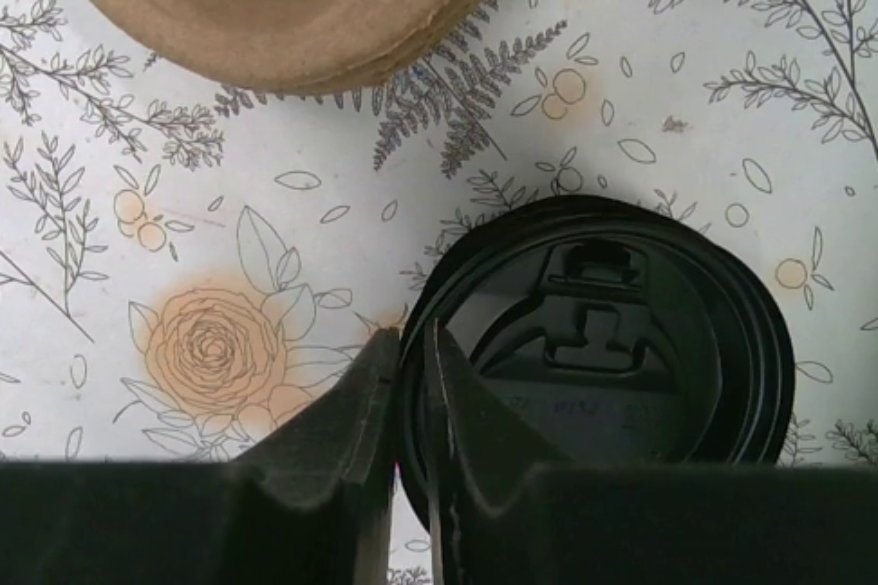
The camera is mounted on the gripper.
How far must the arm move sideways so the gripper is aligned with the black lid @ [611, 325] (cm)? For the black lid @ [611, 325]: 5 cm to the right.
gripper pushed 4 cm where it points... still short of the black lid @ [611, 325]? No
